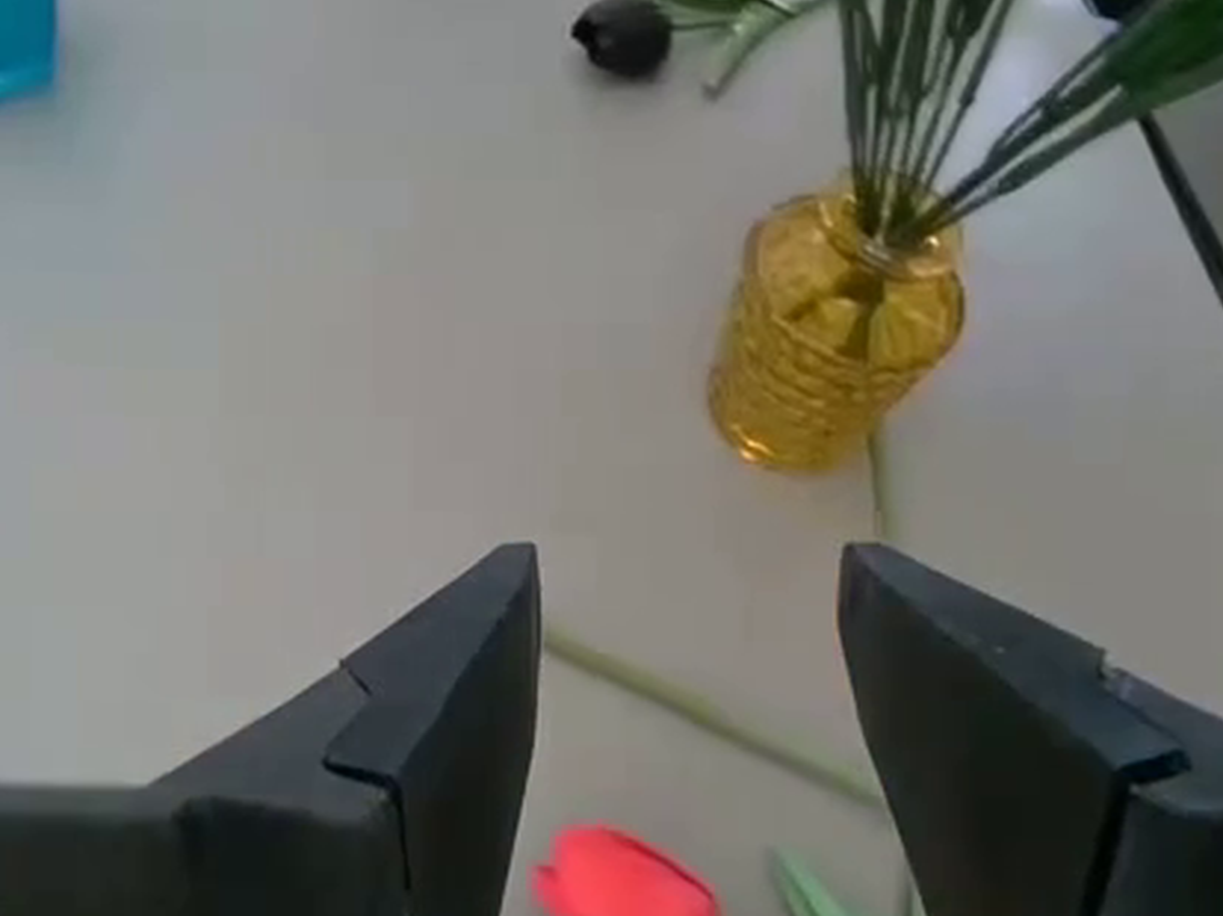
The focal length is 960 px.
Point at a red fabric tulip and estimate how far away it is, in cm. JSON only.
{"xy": [633, 911], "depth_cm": 23.0}
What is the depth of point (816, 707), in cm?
30.3
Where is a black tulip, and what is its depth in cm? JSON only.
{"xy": [627, 31], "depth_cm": 44.1}
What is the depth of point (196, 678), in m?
0.273
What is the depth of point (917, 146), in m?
0.264
